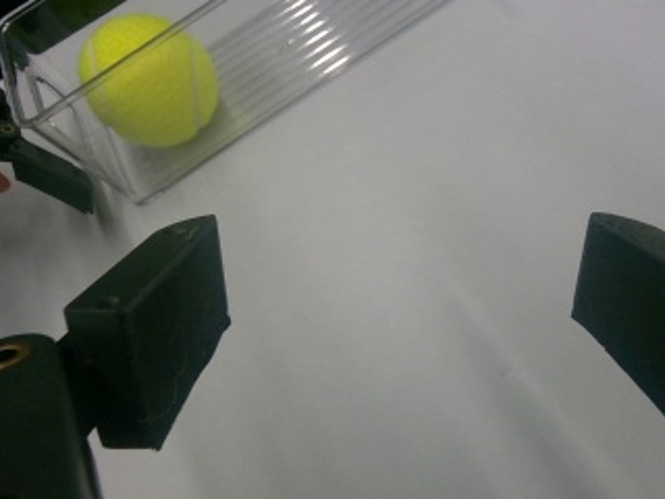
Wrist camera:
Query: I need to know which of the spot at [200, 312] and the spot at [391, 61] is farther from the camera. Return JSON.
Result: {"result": "spot at [391, 61]"}
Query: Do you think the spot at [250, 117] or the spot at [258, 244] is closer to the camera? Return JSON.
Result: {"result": "spot at [258, 244]"}
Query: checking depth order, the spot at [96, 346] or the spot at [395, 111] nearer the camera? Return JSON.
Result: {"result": "spot at [96, 346]"}
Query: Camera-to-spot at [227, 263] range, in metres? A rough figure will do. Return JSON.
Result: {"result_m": 0.23}
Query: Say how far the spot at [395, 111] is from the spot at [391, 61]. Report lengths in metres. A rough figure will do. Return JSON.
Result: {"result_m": 0.04}
